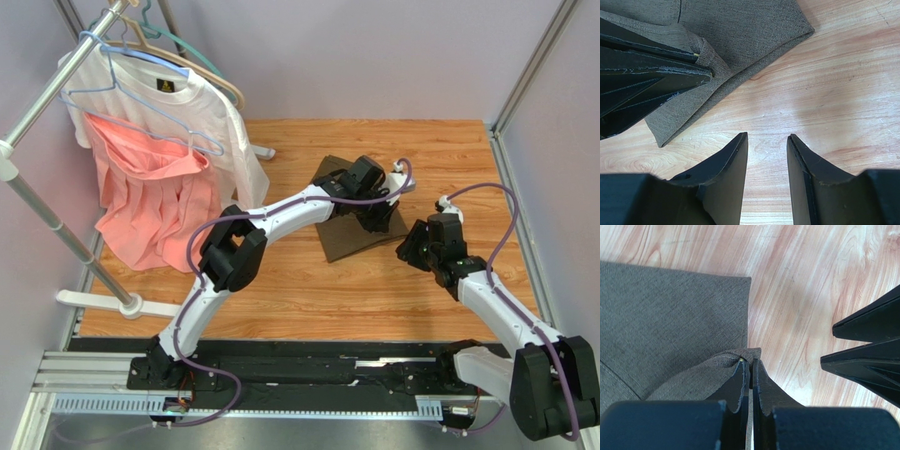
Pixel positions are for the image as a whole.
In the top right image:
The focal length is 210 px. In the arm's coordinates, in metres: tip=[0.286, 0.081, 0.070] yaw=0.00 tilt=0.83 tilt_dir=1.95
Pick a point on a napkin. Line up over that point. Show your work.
Napkin: at (757, 29)
Where the gripper would land: (789, 124)
Error right in the image ≈ -0.029 m
Error up in the image ≈ 0.091 m
Image right, in the arm's axes = (cos(yaw), sin(yaw)) = (cos(0.00), sin(0.00)) = (1.000, 0.000)
Image up, in the arm's axes = (-sin(yaw), cos(yaw)) = (0.000, 1.000)
Move = error right × image right + error up × image up = -0.029 × (1.000, 0.000) + 0.091 × (0.000, 1.000) = (-0.029, 0.091) m
Target = tip + move = (0.286, 0.081) + (-0.029, 0.091) = (0.257, 0.172) m
Length of the move = √((-0.029)² + 0.091²) = 0.096 m
Lined up before moving (within 0.02 m)? 0.096 ≥ 0.02, so no
